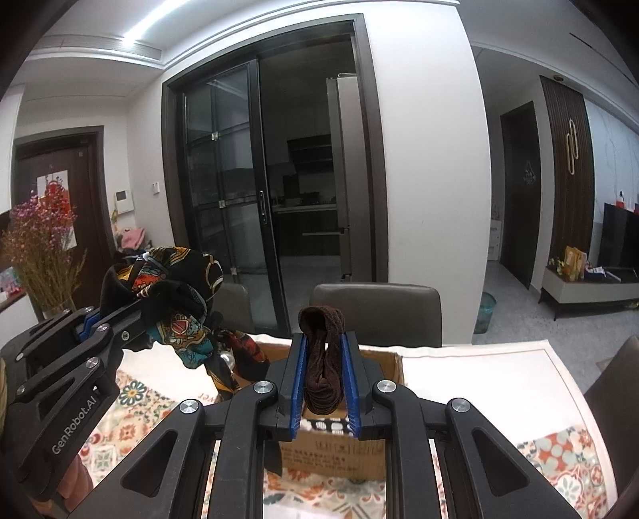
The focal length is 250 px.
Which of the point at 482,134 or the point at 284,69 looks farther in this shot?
the point at 284,69

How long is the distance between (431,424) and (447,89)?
143.0 centimetres

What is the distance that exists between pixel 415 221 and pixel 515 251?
2.24 m

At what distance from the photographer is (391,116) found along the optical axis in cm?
102.9

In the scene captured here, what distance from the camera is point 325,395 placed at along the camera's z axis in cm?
10.4

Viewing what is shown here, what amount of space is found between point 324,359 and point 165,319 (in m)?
0.09

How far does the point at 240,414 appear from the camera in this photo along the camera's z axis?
6.3 centimetres

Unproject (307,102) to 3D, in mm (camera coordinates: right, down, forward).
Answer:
(-219, -2405, 2816)

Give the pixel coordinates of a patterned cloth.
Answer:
(559,451)

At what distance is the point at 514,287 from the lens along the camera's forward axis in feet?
7.08

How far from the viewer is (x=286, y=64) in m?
1.75

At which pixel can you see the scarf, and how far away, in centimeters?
(176,296), 12.0 centimeters

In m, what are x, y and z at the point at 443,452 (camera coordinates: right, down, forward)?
(0.038, 0.057, 0.056)

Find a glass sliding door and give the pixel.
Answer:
[228,192]

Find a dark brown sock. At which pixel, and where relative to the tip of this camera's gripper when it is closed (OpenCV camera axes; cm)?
(322, 359), offset (-0.1, 0.3, -1.9)

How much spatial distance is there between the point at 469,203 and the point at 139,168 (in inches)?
94.99

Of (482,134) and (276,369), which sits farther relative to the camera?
(482,134)

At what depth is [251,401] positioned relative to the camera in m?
0.07

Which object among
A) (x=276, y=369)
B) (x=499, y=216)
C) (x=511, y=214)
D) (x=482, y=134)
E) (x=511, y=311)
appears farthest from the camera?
(x=499, y=216)

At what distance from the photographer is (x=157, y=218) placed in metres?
1.62

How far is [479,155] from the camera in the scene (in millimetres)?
974
